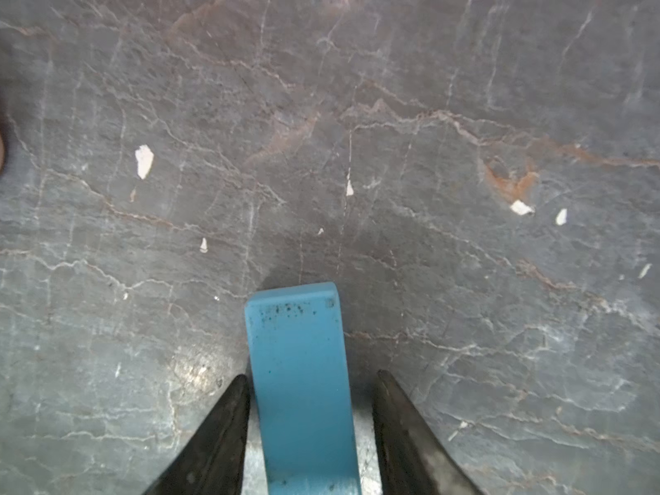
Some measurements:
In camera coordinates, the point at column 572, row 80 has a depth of 9 centimetres.
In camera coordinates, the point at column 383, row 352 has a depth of 10 centimetres.
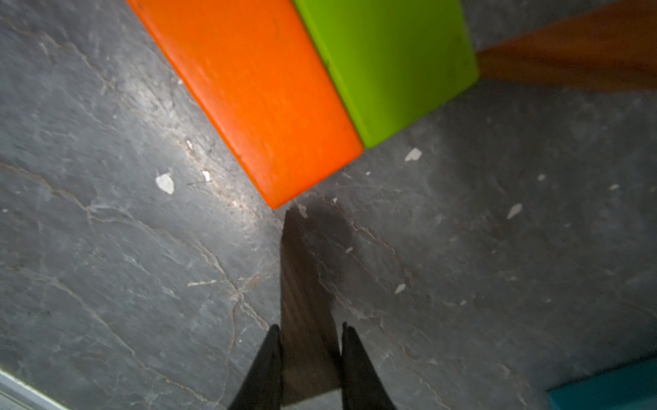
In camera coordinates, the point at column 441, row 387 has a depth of 13 centimetres.
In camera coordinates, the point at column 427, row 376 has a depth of 13 centimetres.
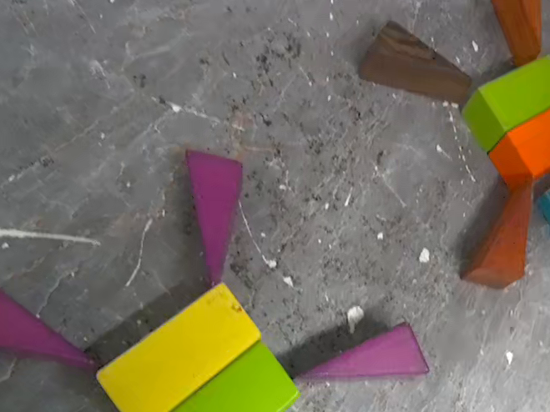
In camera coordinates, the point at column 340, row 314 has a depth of 29 centimetres.
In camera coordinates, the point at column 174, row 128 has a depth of 32 centimetres.
